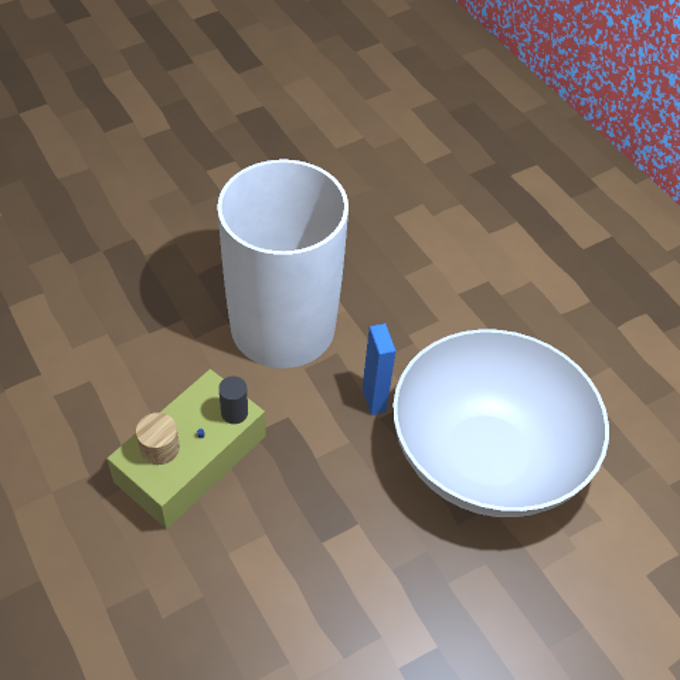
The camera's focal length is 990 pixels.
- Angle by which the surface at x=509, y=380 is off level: 47 degrees
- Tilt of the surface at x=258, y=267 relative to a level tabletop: 90 degrees
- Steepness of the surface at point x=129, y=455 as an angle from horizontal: 0 degrees
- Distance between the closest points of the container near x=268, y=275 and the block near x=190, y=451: 1.8 inches
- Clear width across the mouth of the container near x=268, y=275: 3.7 inches
